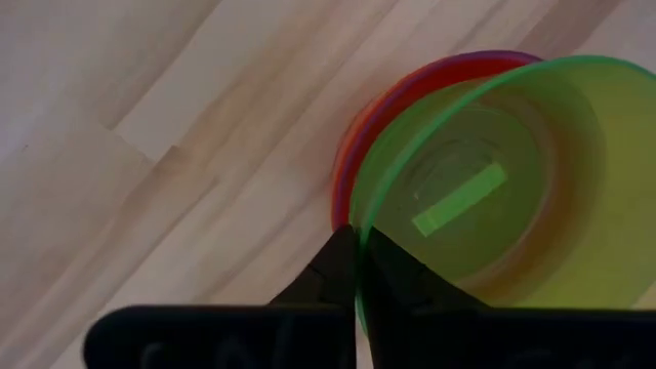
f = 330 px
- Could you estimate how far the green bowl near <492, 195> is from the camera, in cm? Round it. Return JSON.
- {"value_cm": 15}
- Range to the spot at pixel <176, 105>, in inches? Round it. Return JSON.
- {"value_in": 6}
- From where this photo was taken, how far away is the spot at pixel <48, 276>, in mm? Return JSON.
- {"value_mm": 159}
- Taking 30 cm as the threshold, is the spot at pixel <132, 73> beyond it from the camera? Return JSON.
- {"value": false}
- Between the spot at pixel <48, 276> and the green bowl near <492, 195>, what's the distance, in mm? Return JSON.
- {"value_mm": 214}
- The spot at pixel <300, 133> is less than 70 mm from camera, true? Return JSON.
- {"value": false}
